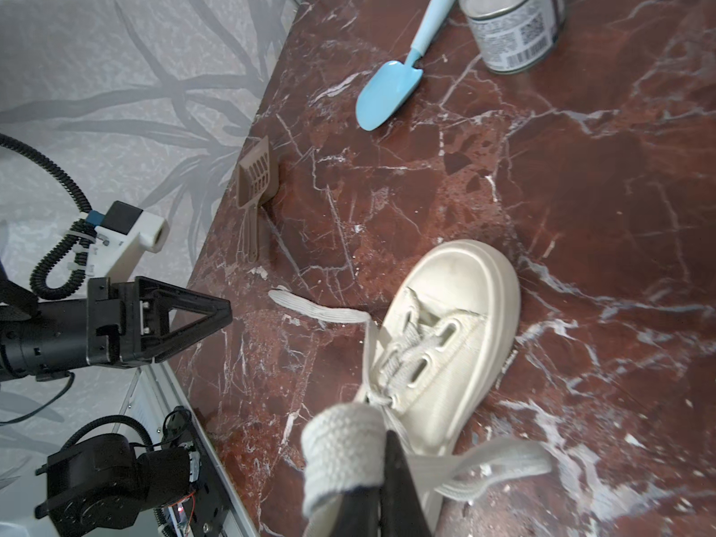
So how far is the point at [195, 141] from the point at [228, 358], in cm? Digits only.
40.5

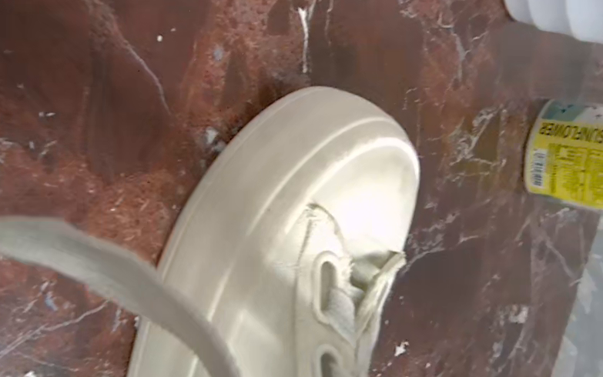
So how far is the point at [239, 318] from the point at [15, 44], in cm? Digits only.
10.9

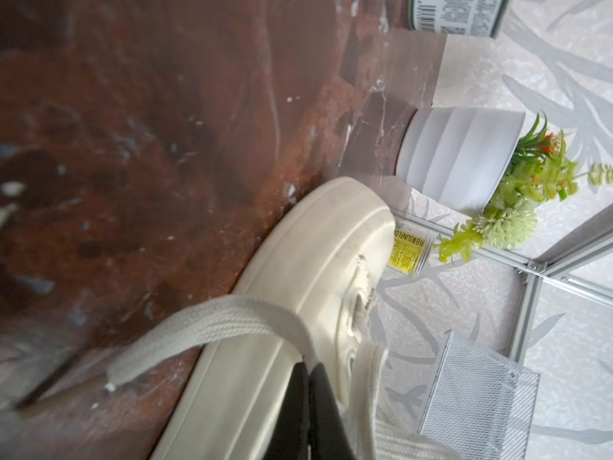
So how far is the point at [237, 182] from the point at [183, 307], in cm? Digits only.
4.9

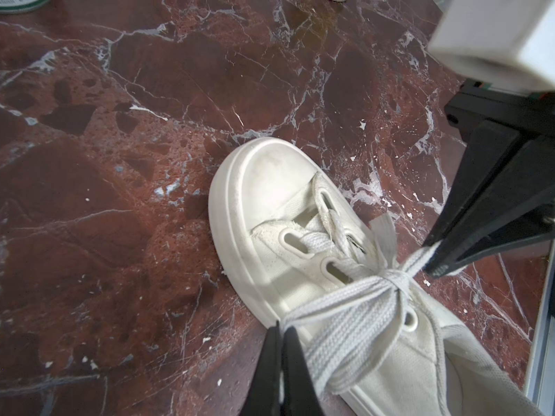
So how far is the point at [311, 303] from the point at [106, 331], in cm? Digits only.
12.6

